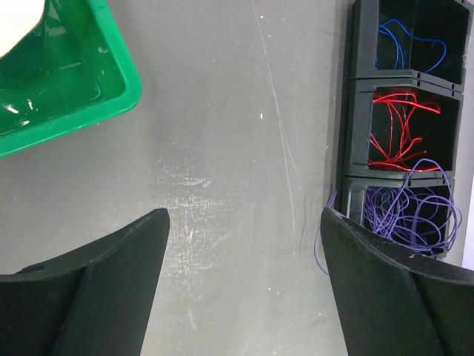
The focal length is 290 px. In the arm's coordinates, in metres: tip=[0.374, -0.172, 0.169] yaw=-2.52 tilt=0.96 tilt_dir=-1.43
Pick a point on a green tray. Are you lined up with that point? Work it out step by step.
Green tray: at (122, 92)
Going straight down, the gripper lands at: (159, 191)
Error right in the image ≈ -0.042 m
Error up in the image ≈ 0.075 m
Image right, in the arm's axes = (cos(yaw), sin(yaw)) = (cos(-2.52), sin(-2.52)) = (-0.813, -0.582)
Image up, in the arm's axes = (-sin(yaw), cos(yaw)) = (0.582, -0.813)
Move = error right × image right + error up × image up = -0.042 × (-0.813, -0.582) + 0.075 × (0.582, -0.813) = (0.078, -0.037) m
Goal = tip + move = (0.374, -0.172) + (0.078, -0.037) = (0.452, -0.209) m
Distance to move = √(0.078² + (-0.037)²) = 0.086 m
Lined up (within 0.02 m)? 0.086 ≥ 0.02, so no
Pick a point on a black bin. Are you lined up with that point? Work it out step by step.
Black bin: at (355, 111)
Going straight down, the gripper lands at: (159, 191)
Error right in the image ≈ 0.239 m
Error up in the image ≈ 0.090 m
Image right, in the arm's axes = (cos(yaw), sin(yaw)) = (cos(-2.52), sin(-2.52)) = (-0.813, -0.582)
Image up, in the arm's axes = (-sin(yaw), cos(yaw)) = (0.582, -0.813)
Move = error right × image right + error up × image up = 0.239 × (-0.813, -0.582) + 0.090 × (0.582, -0.813) = (-0.142, -0.212) m
Goal = tip + move = (0.374, -0.172) + (-0.142, -0.212) = (0.232, -0.384) m
Distance to move = √((-0.142)² + (-0.212)²) = 0.255 m
Lined up (within 0.02 m)? 0.255 ≥ 0.02, so no
